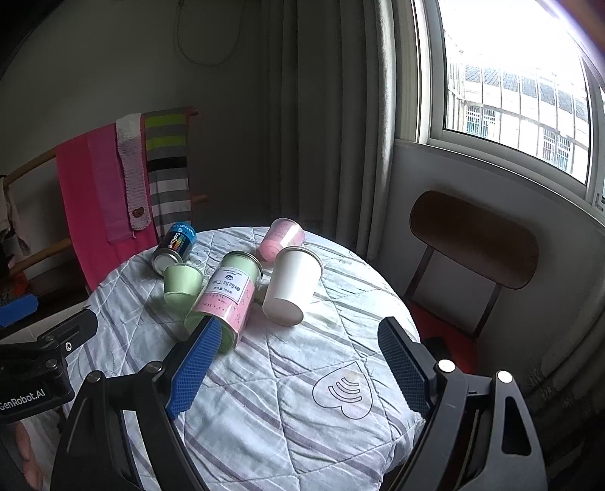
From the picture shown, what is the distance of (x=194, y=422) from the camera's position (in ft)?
0.550

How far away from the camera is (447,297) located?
0.690 m

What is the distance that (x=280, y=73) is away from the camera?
0.917m

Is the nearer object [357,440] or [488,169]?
[357,440]

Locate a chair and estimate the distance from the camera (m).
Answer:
(473, 242), 0.533 m

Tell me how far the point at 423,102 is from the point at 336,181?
1.600 ft

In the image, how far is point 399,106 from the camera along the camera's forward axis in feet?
2.121

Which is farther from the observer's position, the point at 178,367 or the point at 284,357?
the point at 284,357

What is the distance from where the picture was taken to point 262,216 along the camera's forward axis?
1.552 meters

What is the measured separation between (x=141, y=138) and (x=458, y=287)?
141.0 cm

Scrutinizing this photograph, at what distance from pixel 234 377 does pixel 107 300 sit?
0.944 ft

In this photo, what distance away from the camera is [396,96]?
24.84 inches

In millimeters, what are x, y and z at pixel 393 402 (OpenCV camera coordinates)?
(96, 146, 191)

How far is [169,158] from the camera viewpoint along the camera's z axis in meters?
0.897

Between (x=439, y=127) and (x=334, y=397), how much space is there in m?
0.940

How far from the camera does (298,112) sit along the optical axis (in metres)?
0.943

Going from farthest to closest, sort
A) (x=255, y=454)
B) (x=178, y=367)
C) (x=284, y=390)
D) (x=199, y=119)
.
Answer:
(x=199, y=119), (x=284, y=390), (x=255, y=454), (x=178, y=367)

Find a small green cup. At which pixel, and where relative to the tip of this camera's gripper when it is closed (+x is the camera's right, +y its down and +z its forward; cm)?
(182, 283), offset (-15.9, -0.2, 16.0)

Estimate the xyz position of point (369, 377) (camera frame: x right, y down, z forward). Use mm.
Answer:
(76, 127, 218)

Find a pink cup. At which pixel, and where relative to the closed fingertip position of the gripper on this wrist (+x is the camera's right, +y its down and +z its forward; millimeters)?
[282,239], offset (-28, -69, 262)

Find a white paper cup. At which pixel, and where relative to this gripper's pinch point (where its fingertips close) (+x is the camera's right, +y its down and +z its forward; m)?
[291,285], offset (-0.009, -0.004, 0.149)
